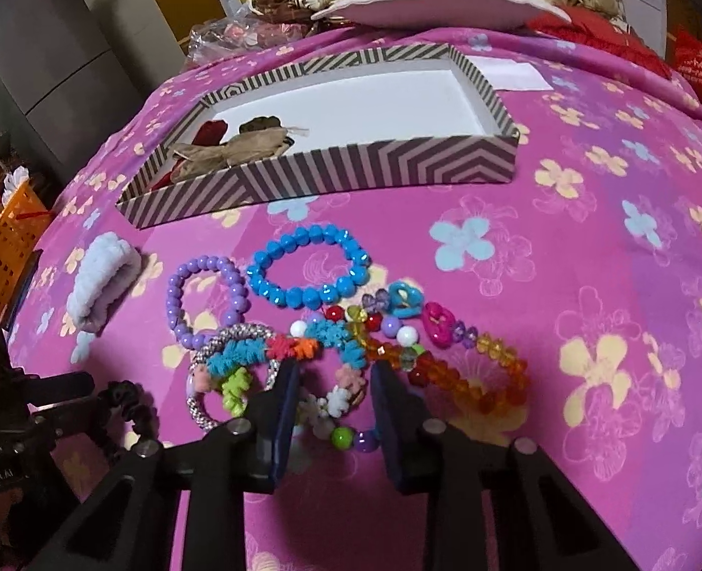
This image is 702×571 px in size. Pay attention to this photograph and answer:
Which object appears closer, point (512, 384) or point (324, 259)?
point (512, 384)

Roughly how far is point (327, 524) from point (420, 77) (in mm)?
393

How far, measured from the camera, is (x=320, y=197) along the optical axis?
0.663ft

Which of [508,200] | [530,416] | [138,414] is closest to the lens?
[530,416]

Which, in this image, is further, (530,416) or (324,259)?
(324,259)

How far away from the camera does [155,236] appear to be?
9.14 inches

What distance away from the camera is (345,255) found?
170 mm

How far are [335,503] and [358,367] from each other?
0.199 feet

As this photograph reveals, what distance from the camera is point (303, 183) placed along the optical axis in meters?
0.193

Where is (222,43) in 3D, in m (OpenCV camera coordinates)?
(-0.382, -0.759, 0.666)

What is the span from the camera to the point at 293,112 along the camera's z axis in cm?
29.0

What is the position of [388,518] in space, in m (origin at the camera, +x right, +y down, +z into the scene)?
(0.017, 0.092, 0.096)

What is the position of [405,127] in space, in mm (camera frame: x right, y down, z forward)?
(47, -131, 227)

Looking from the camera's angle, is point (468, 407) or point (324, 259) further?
point (324, 259)

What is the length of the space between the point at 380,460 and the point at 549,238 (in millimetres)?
145

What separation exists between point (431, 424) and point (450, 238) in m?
0.111

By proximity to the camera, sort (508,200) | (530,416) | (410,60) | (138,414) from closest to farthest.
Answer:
(530,416) < (138,414) < (508,200) < (410,60)

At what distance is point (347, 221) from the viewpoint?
0.184 metres

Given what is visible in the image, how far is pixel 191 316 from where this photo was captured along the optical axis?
17.2 cm

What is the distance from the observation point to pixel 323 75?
1.025ft

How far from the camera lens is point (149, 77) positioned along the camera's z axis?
1.168 metres

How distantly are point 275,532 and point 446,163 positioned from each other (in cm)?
21.4

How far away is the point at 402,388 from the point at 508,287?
81 mm
